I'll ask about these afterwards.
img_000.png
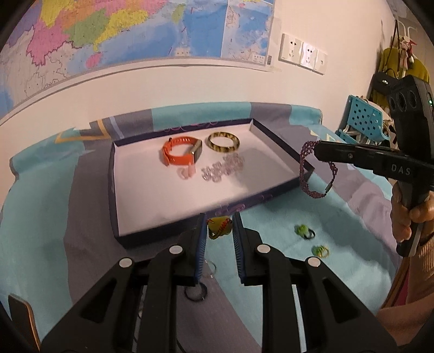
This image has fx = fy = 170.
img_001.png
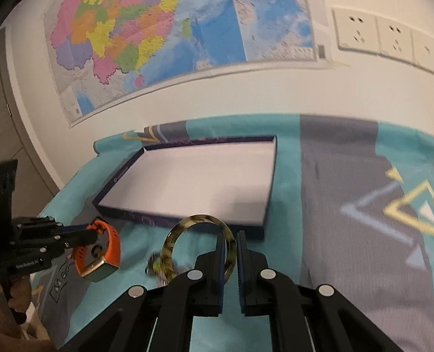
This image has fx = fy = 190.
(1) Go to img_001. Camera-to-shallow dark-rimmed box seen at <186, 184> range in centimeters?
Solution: 30.3 centimetres
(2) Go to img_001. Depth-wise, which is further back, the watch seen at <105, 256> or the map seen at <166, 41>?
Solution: The map
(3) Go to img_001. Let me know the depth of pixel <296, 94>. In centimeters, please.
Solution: 32.0 centimetres
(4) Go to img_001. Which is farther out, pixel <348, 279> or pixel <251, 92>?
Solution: Pixel <251, 92>
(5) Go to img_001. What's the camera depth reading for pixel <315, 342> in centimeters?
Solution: 4.5 centimetres
